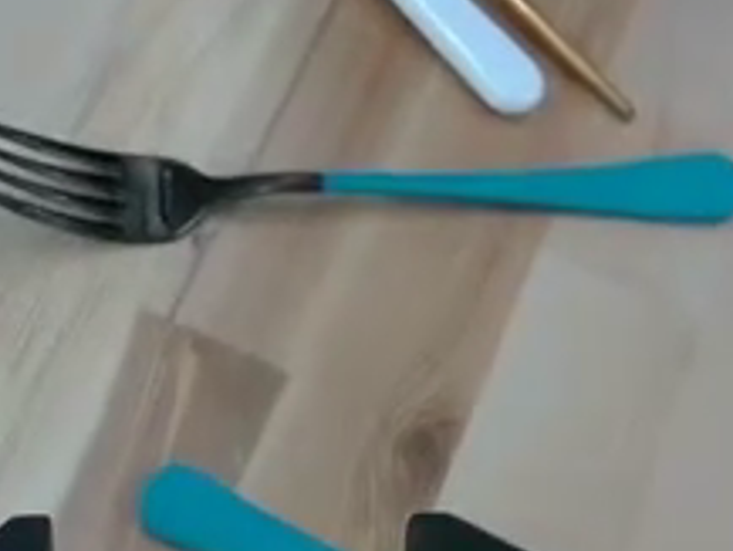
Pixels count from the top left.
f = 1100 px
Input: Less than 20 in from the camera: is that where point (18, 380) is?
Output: Yes.
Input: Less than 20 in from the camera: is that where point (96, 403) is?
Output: Yes.
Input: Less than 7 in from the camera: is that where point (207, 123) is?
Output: No.
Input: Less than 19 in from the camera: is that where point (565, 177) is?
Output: Yes.
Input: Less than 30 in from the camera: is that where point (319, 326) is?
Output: Yes.
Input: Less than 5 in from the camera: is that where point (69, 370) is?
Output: No.
